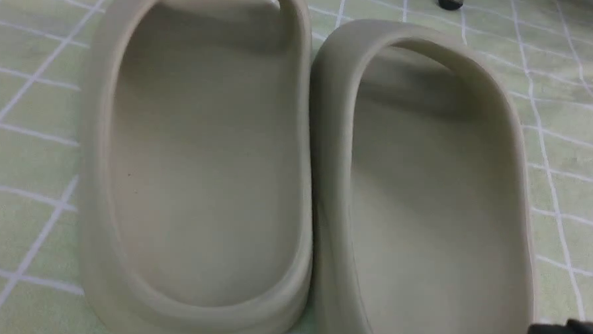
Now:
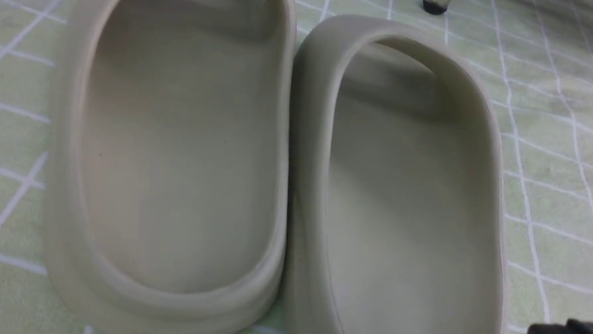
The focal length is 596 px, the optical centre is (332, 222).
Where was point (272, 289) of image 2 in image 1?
[301, 298]
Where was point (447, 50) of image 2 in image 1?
[462, 48]
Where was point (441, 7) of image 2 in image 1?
[457, 2]
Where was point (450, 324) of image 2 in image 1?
[481, 323]
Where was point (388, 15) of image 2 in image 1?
[404, 15]
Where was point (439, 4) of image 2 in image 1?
[454, 0]
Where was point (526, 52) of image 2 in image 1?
[546, 41]
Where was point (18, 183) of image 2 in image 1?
[51, 207]
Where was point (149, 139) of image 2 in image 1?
[175, 156]
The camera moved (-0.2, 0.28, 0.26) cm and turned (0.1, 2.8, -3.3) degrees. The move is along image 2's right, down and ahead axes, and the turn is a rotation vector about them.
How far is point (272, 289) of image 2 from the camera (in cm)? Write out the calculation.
In image 1: (301, 298)
Lens distortion: small
Corrected for the turn = (301, 298) rotated by (-0.1, -2.8, 3.3) degrees = (267, 297)
Shift in y = 297 − 289 = 8 px, too small to triangulate
Depth by eye ≈ 22.0 cm
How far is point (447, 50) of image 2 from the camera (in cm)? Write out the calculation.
In image 1: (462, 48)
Lens distortion: small
Corrected for the turn = (462, 48) rotated by (-0.1, -2.8, 3.3) degrees = (441, 58)
Shift in y = 58 − 50 = 8 px, too small to triangulate
Depth by eye ≈ 26.4 cm
